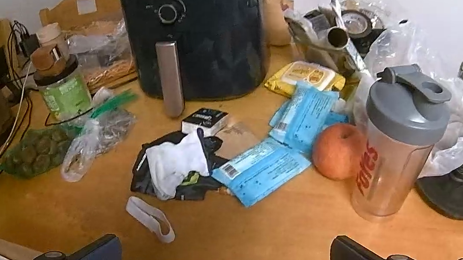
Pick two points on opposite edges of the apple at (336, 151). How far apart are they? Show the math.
True span ≈ 7.7 cm
Edge pixels: (329, 179), (345, 123)
Span in the image = sqrt((345 - 329)^2 + (179 - 123)^2) = 58 px
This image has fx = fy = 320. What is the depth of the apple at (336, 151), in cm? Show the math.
Distance from the camera = focal length * true span / span in the image = 320 * 7.7 / 58 = 42.5 cm
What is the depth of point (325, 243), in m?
0.359
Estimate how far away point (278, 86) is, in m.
0.558
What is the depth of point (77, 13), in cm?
84.8
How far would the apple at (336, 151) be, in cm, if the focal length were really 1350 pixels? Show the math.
Distance from the camera = focal length * true span / span in the image = 1350 * 7.7 / 58 = 179.2 cm
